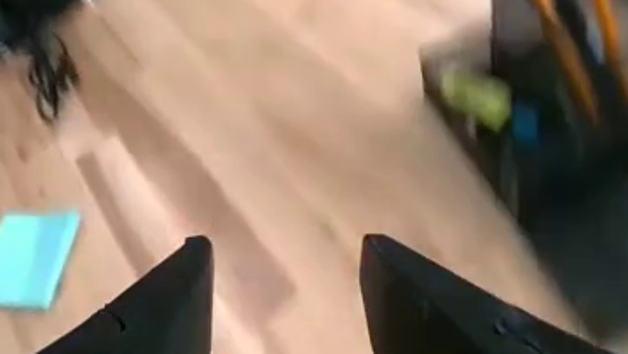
Distance from the claw tips to the organizer located at 580,75 is estimated at 29.7 cm.
